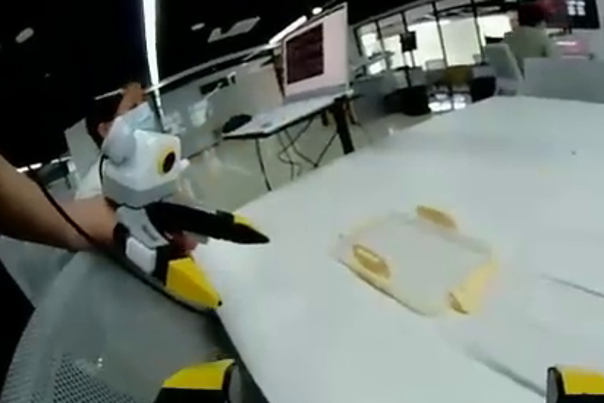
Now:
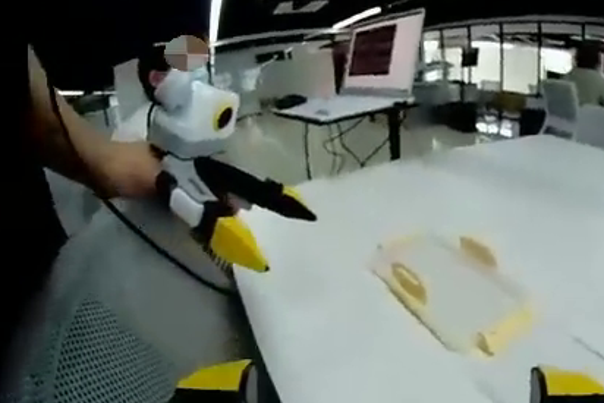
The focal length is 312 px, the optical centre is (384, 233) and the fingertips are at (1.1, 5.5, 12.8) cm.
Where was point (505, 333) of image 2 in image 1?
[476, 287]
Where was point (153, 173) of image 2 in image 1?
[110, 225]
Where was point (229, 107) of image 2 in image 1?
[172, 151]
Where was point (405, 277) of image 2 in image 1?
[365, 257]
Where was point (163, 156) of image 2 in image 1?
[117, 207]
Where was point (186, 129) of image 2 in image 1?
[135, 179]
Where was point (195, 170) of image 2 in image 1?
[147, 217]
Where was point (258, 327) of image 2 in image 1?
[235, 336]
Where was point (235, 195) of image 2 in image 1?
[190, 232]
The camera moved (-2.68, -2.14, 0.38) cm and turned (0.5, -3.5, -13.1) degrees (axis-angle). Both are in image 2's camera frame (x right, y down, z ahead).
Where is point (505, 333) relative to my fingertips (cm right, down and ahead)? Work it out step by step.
In image 1: (476, 287)
Lens distortion: too large to triangulate
Depth ≈ 26.4 cm
Right of the camera ≈ 11.3 cm
Down from the camera ≈ 9.3 cm
From the fingertips = (right, down, depth) − fingertips = (11.3, 9.3, 26.4) − (1.1, 5.5, 12.8) = (10.2, 3.8, 13.6) cm
Between the fingers? no
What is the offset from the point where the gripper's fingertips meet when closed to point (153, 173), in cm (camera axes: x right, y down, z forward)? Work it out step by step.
In image 1: (110, 225)
Lens distortion: too large to triangulate
Depth ≈ 21.3 cm
Right of the camera ≈ -20.1 cm
Down from the camera ≈ -5.2 cm
From the fingertips = (right, down, depth) − fingertips = (-20.1, -5.2, 21.3) − (1.1, 5.5, 12.8) = (-21.2, -10.7, 8.5) cm
Between the fingers? no
